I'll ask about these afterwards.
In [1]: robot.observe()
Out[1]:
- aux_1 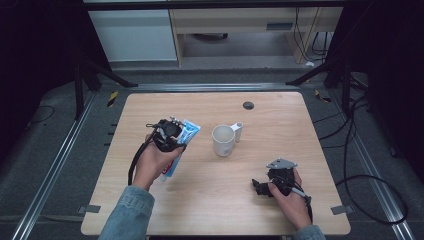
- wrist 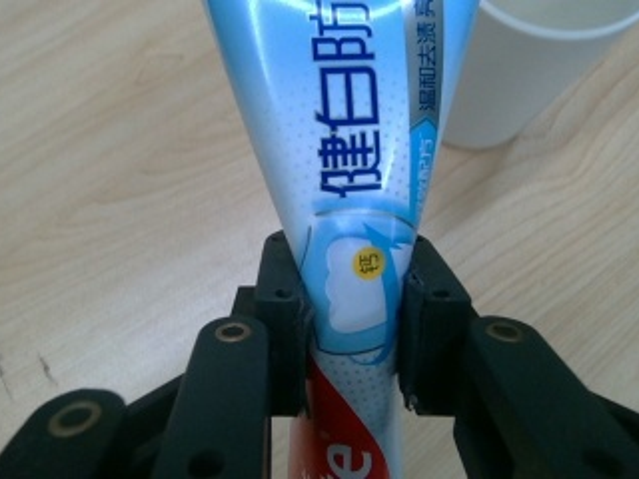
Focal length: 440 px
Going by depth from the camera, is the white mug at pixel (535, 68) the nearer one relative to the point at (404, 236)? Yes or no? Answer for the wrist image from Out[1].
no
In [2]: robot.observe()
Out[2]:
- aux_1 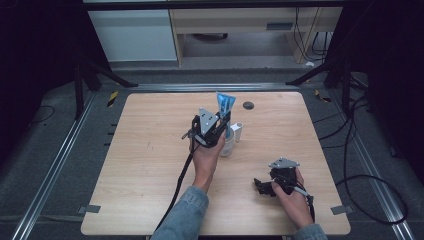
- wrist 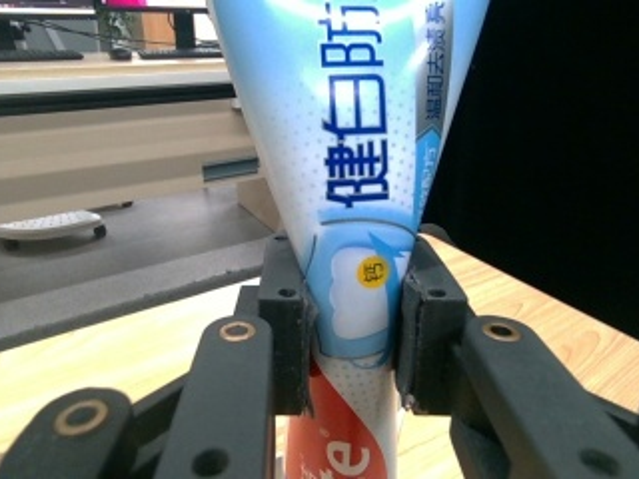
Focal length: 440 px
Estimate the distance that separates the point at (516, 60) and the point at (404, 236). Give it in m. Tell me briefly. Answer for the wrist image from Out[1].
~0.110 meters
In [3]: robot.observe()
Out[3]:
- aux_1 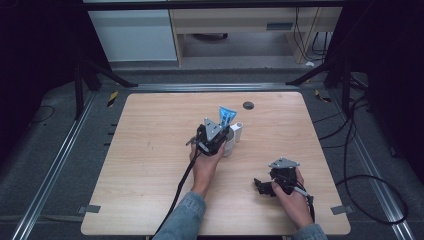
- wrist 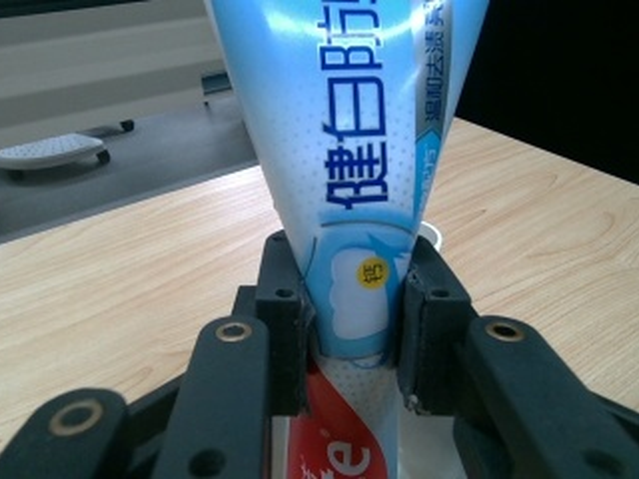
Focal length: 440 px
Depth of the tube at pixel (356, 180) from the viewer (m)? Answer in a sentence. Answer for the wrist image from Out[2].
The depth is 0.081 meters.
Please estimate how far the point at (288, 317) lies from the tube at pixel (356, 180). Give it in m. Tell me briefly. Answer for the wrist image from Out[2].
Close to 0.028 meters.
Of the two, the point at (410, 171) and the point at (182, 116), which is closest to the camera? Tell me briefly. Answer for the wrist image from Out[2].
Should be the point at (410, 171).
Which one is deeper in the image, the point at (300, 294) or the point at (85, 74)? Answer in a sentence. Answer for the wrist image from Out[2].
I'd go with the point at (85, 74).
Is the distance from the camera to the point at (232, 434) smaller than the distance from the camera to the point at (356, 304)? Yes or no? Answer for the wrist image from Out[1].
yes
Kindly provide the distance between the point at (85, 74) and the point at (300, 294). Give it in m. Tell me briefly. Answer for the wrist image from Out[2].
1.204 meters or so.
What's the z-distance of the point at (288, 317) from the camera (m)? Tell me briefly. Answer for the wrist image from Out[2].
Maybe 0.079 meters.
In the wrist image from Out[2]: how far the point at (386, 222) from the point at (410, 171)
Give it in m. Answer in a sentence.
It comes to 0.011 meters.
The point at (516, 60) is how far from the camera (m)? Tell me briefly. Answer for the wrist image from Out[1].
Looks like 0.156 meters.
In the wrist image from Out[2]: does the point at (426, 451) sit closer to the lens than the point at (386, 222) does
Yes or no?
no
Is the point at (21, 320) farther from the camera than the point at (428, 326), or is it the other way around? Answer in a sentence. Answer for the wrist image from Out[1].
It would be the point at (21, 320).
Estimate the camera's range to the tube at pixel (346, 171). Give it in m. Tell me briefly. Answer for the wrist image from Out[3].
About 0.079 meters.
